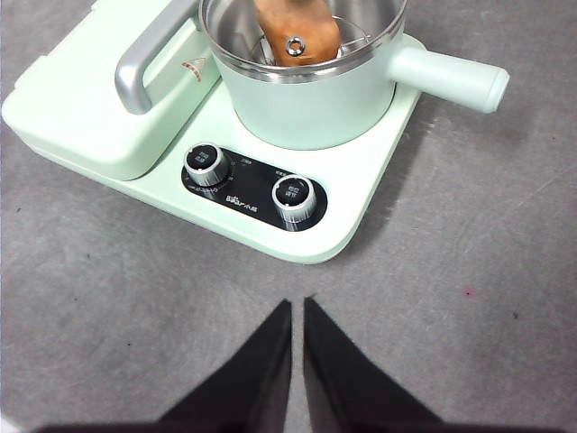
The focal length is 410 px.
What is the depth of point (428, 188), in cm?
38.3
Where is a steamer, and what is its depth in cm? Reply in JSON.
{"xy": [315, 103], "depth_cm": 30.2}
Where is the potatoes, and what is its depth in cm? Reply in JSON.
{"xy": [293, 27], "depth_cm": 30.9}
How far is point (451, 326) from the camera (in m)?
0.323
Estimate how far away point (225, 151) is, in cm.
36.3
